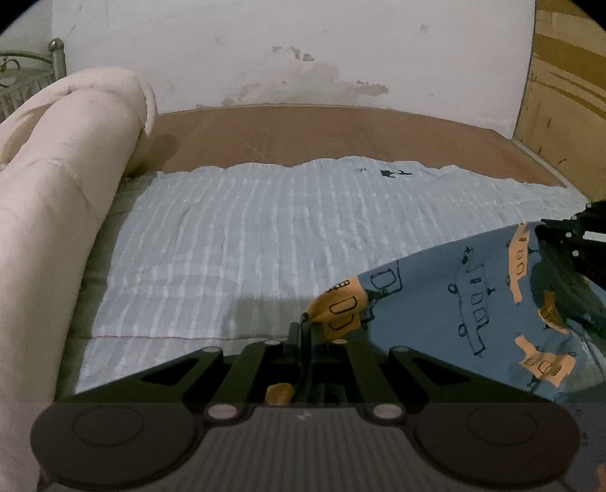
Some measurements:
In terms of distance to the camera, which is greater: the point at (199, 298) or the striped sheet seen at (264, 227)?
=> the striped sheet seen at (264, 227)
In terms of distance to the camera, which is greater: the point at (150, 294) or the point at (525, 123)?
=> the point at (525, 123)
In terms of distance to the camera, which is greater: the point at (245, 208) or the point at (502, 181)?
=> the point at (502, 181)
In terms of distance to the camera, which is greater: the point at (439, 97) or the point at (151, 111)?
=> the point at (439, 97)
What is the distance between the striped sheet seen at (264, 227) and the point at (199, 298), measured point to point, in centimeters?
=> about 11.2 centimeters
